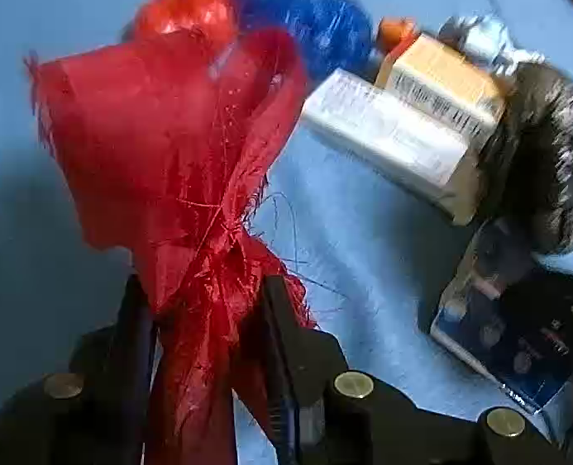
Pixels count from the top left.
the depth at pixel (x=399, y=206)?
29.4 centimetres

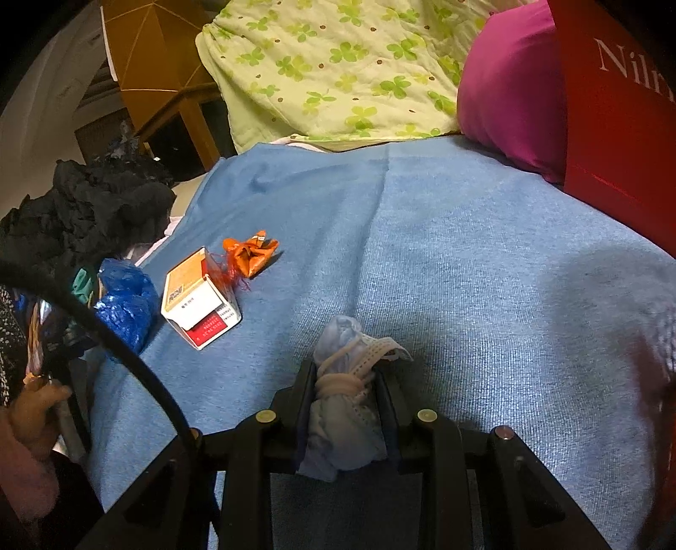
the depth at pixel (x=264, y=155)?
54.9 centimetres

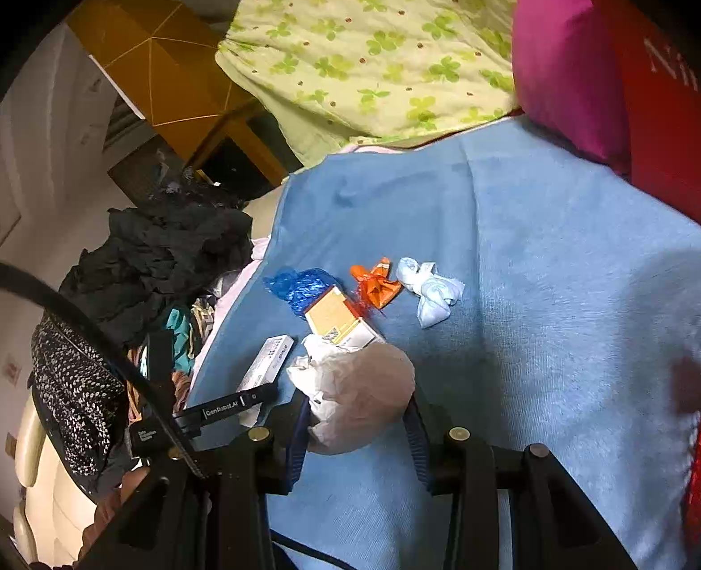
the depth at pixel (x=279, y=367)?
32.0 centimetres

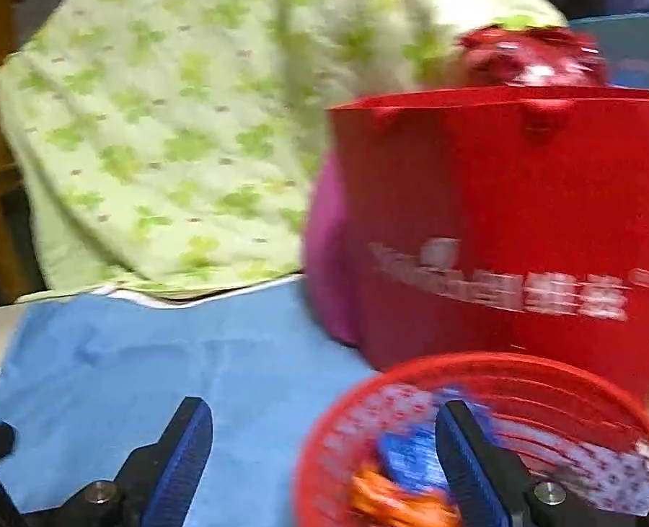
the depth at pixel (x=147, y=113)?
109.9 centimetres

